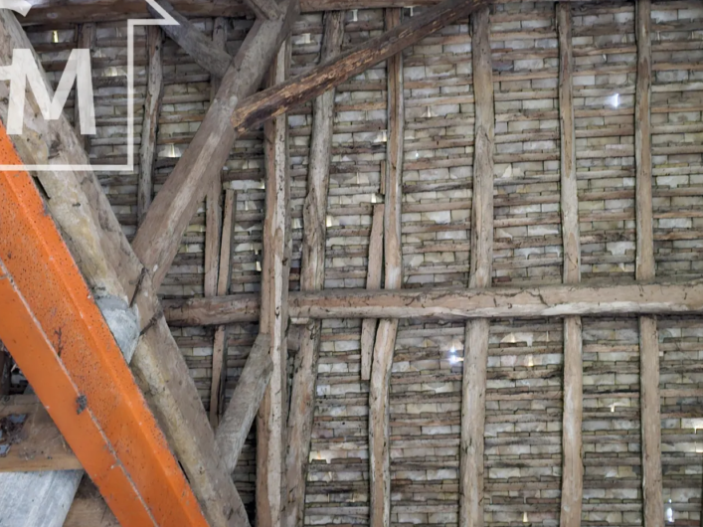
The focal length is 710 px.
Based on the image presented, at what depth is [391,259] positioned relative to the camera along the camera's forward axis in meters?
3.92

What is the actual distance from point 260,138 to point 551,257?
1.76 metres

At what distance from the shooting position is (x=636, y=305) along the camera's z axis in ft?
11.7

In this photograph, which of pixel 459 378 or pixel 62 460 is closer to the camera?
pixel 62 460

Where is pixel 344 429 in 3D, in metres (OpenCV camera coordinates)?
(-0.03, 0.93, 3.99)

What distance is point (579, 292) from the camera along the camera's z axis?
11.8 ft

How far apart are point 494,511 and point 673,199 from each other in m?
2.00

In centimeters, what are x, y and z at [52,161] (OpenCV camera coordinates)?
(-85, -29, 216)

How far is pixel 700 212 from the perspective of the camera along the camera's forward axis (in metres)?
3.68

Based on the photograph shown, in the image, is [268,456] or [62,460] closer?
[62,460]

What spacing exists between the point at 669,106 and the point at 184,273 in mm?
2864

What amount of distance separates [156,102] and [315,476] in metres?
2.29

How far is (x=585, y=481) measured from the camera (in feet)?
12.4

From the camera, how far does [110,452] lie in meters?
2.27

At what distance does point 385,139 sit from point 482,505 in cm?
212

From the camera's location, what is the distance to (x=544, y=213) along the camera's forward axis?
385 cm

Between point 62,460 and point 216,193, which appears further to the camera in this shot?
point 216,193

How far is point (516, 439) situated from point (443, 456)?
415 mm

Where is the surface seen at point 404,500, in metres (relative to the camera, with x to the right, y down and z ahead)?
(0.30, 1.33, 3.95)

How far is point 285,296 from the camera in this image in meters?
3.84

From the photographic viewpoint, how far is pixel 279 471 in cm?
377
